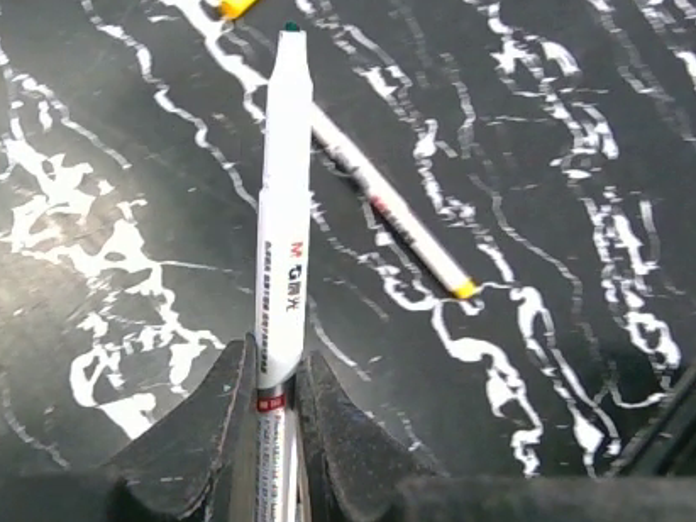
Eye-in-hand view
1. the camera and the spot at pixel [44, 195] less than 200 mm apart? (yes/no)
no
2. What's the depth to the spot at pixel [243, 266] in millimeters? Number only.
286
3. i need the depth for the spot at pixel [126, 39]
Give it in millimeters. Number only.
279
